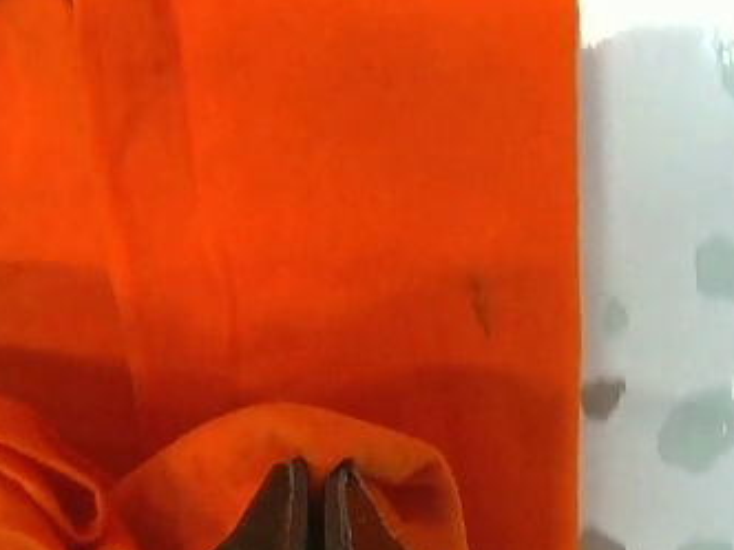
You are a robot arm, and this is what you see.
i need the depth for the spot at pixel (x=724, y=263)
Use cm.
18.1 centimeters.
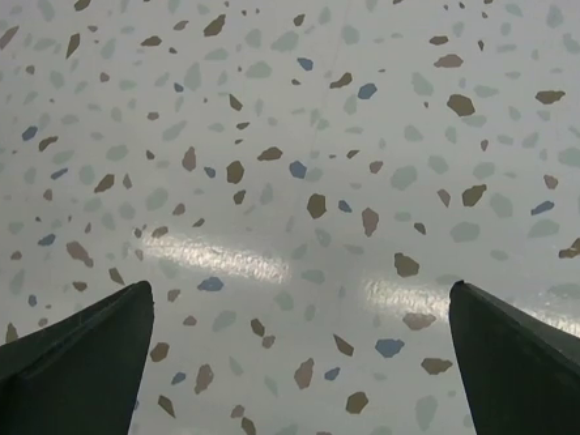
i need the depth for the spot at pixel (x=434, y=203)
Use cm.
35.9 centimeters.
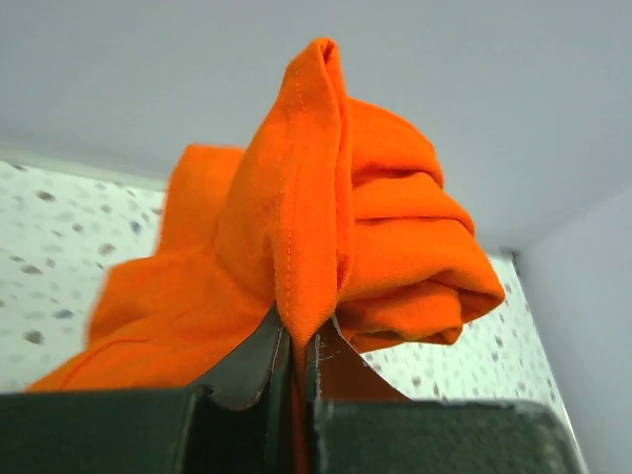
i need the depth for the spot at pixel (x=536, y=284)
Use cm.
94.2 centimeters.
